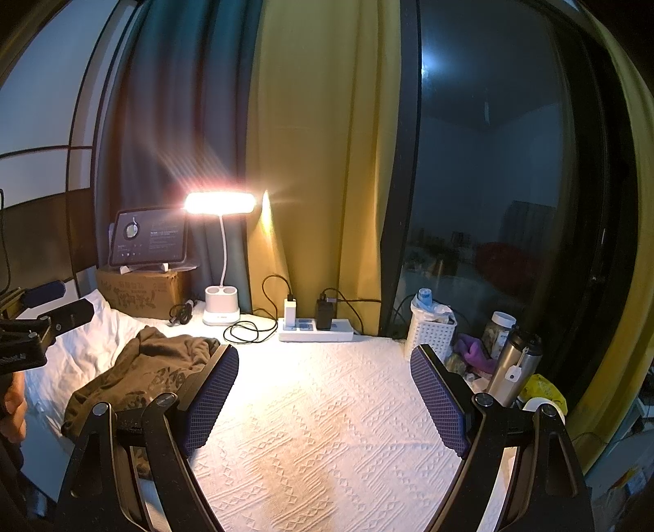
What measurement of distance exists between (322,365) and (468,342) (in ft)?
1.170

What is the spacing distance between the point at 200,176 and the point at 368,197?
1.325ft

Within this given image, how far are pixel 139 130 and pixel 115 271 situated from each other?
1.383 feet

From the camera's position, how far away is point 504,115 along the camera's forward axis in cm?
47.4

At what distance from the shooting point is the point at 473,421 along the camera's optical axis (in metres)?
0.063

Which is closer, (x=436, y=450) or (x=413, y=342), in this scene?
(x=436, y=450)

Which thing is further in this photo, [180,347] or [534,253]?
[534,253]

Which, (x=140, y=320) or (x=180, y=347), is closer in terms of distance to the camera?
(x=180, y=347)

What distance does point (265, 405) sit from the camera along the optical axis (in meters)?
0.401

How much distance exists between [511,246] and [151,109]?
1.131 m

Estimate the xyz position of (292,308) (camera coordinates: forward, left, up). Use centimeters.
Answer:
(60.0, 7.4, -6.6)

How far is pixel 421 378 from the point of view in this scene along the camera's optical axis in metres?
0.099

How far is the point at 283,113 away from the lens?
439mm

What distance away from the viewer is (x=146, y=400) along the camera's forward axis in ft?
0.989

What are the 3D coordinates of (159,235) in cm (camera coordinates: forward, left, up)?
(57.7, 44.5, 12.3)

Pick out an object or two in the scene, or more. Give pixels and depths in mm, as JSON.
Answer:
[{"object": "bare white cloth", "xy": [319, 413], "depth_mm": 397}, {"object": "garment", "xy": [143, 373], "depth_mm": 368}]

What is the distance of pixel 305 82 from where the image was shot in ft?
1.368

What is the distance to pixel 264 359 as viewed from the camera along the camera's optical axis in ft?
1.716
